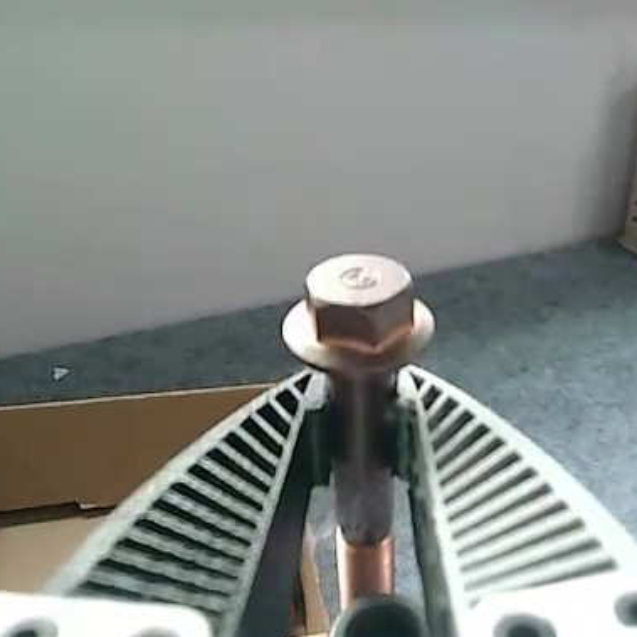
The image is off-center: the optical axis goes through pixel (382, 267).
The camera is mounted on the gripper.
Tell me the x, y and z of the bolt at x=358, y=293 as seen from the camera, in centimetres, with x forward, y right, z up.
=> (11.1, -0.3, -0.4)
